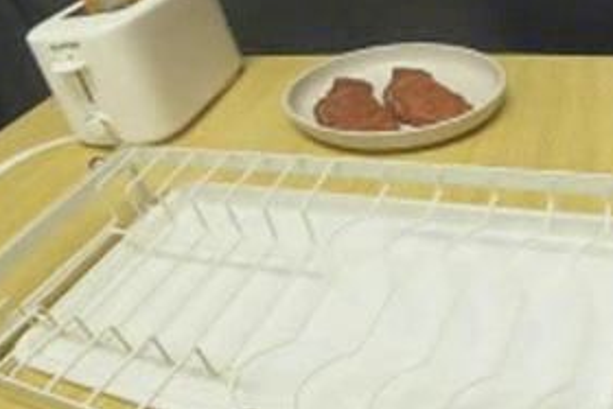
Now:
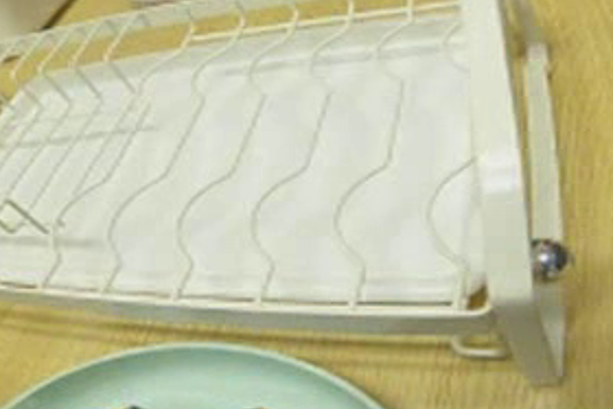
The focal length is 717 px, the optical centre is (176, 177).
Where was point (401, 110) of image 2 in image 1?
[574, 315]
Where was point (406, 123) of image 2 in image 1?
[577, 330]
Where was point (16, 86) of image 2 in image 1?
[167, 190]
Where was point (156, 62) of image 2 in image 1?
[325, 203]
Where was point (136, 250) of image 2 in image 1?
[286, 404]
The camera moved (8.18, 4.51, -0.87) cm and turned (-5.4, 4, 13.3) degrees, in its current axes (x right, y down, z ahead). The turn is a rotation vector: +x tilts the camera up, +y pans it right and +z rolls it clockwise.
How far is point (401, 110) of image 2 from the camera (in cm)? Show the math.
Same point in image 1: (574, 315)
Lens distortion: too large to triangulate
Depth: about 36.9 cm
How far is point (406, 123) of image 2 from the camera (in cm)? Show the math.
Same point in image 1: (577, 330)
Lens distortion: too large to triangulate
Depth: about 36.0 cm
